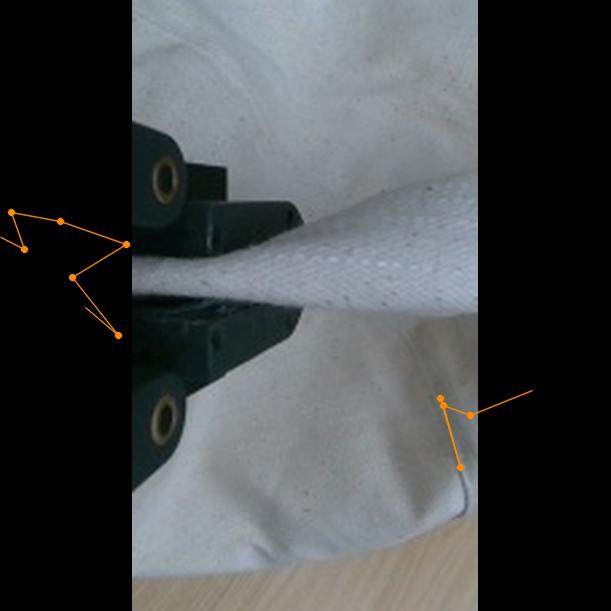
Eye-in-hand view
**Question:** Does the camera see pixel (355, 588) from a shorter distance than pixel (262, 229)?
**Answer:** No.

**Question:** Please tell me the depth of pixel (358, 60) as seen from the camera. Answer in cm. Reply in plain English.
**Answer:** In camera coordinates, pixel (358, 60) has a depth of 17.7 cm.

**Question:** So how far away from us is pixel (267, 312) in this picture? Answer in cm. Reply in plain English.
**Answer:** Pixel (267, 312) has a depth from the camera of 9.6 cm.

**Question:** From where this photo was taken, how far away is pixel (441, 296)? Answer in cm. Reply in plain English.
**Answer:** The depth of pixel (441, 296) is 8.8 cm.

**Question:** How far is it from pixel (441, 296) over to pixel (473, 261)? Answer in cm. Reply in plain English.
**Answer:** The vector from pixel (441, 296) to pixel (473, 261) has a length of 0.7 cm.

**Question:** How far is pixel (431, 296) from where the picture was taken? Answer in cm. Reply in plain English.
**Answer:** Judging by eye, pixel (431, 296) is 8.8 cm from the camera.

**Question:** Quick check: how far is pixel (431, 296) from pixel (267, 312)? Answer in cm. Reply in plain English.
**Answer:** Pixel (267, 312) lies at a distance from pixel (431, 296) of about 2.6 cm.

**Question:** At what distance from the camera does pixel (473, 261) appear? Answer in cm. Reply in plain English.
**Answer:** The z-distance from the camera to pixel (473, 261) is 8.6 cm.

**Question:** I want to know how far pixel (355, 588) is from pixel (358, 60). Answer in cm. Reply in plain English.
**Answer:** Taking depth into account, pixel (355, 588) and pixel (358, 60) are 23.7 cm apart.

